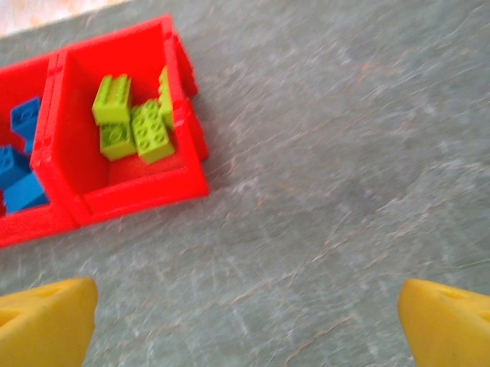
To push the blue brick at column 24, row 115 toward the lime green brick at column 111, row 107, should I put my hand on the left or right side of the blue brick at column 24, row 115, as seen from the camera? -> left
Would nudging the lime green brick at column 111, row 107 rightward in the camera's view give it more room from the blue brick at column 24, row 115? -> yes
